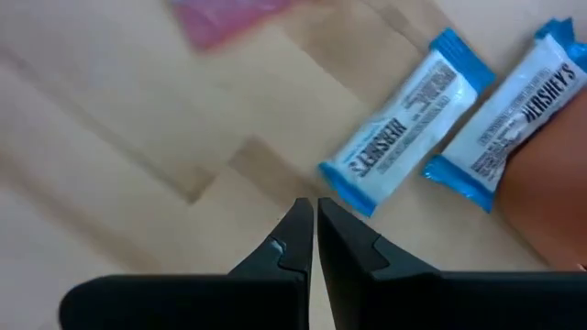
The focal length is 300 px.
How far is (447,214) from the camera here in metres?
0.151

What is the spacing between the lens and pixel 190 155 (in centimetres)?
13.8

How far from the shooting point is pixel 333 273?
0.083 meters

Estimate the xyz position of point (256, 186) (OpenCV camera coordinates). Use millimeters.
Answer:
(-17, 11, 141)

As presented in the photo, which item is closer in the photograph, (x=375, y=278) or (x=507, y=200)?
(x=375, y=278)

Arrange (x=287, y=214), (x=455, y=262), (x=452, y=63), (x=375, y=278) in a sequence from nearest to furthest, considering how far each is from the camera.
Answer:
(x=375, y=278)
(x=287, y=214)
(x=452, y=63)
(x=455, y=262)

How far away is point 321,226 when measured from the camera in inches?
3.65

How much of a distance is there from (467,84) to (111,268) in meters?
0.185

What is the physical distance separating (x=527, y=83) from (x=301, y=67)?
0.103m

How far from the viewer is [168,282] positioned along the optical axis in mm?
34

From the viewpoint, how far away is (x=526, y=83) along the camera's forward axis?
5.24 inches

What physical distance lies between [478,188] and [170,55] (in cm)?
15.4

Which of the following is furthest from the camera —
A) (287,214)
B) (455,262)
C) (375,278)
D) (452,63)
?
(455,262)

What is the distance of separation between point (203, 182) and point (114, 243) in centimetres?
5.0

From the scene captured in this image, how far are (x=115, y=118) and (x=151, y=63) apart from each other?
0.030 meters

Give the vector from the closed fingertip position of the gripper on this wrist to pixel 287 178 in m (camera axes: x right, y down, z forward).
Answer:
(-0.013, -0.011, 0.033)

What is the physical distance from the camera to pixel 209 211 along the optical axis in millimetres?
141

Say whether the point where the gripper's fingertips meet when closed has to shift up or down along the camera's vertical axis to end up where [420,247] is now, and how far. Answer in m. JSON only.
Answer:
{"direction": "down", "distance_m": 0.025}

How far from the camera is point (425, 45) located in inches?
5.61

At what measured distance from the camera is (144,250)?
140 millimetres

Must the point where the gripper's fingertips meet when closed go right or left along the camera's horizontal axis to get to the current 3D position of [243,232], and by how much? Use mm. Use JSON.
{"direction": "left", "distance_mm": 34}

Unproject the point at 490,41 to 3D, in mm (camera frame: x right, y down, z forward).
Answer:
(97, -60, 145)

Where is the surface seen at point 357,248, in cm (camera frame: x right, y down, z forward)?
(1.5, 2.0, 6.8)

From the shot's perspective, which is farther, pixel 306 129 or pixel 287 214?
pixel 306 129

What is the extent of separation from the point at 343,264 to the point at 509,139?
11.1 centimetres

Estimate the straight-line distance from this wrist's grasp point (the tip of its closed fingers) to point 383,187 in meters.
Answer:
0.040
